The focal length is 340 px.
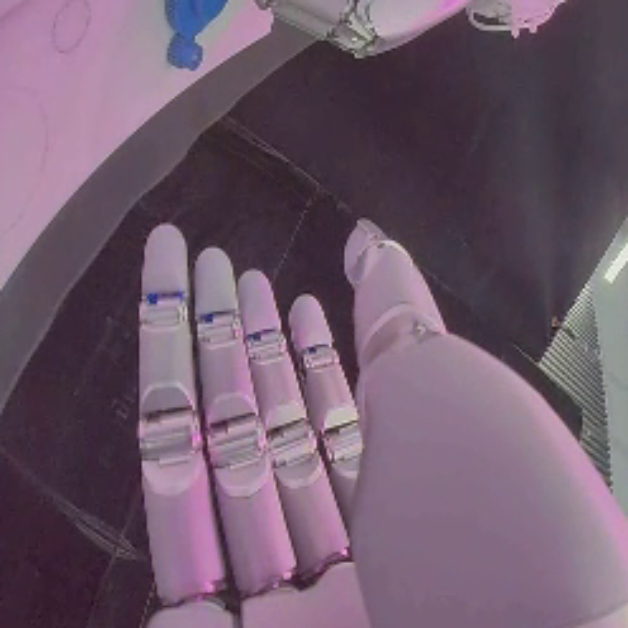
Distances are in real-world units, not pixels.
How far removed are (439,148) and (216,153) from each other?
70.8 cm

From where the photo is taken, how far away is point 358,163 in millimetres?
1096

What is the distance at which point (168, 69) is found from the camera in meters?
0.23

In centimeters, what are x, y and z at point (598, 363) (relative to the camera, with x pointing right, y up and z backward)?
(155.2, -19.9, -142.2)

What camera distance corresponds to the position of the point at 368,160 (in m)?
1.08

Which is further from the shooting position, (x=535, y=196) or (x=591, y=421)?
(x=591, y=421)

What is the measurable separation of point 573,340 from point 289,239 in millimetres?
1457

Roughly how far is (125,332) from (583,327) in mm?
2057

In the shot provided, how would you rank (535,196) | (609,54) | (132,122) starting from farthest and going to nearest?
(535,196) → (609,54) → (132,122)

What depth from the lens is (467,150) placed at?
95.8cm

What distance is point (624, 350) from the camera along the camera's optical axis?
5.238 feet

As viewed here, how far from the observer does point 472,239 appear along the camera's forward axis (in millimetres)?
1097

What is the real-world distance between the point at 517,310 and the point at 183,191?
1.23 m

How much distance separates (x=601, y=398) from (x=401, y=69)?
160.0cm

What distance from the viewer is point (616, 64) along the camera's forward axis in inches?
25.38

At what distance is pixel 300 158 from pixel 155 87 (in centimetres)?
95.9

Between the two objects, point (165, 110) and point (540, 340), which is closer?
point (165, 110)

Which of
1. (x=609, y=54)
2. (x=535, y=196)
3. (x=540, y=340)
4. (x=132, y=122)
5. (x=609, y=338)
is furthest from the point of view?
(x=609, y=338)

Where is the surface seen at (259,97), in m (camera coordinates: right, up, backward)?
(-0.205, 0.566, -1.076)

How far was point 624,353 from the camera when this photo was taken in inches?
62.54

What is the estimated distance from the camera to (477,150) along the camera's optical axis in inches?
37.29

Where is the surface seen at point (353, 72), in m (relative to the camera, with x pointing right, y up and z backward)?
(0.086, 0.588, -0.954)

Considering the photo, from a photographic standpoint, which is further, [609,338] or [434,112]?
[609,338]
